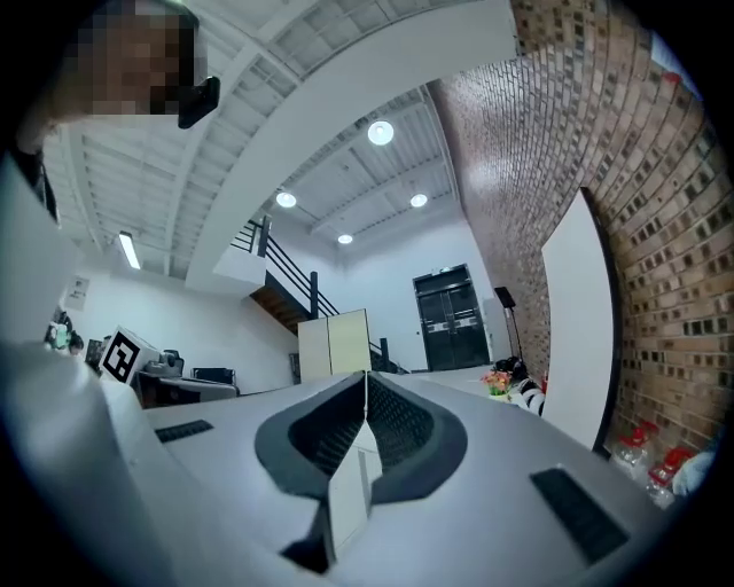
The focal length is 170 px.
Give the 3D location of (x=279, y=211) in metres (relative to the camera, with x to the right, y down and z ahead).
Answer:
(-3.201, -2.767, 5.503)

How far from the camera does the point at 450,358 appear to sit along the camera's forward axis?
4.997m

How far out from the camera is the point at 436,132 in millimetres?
3168

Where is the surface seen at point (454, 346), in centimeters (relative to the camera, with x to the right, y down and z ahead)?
(272.6, 184.5, 501.5)

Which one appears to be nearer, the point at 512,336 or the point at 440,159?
the point at 512,336

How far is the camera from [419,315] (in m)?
5.752

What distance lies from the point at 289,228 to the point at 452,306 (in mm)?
6247

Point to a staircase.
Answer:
(281,281)

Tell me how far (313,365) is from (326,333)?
30.08 inches

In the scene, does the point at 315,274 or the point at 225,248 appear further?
the point at 315,274

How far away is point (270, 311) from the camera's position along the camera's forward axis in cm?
445.7

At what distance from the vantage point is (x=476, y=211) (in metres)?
3.638

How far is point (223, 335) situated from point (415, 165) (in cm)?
700.5

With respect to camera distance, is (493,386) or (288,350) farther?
(288,350)

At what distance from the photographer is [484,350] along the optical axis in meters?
4.493

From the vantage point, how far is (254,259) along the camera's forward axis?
3.166 m

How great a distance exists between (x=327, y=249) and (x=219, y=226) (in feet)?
19.088

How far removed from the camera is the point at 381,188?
16.806ft
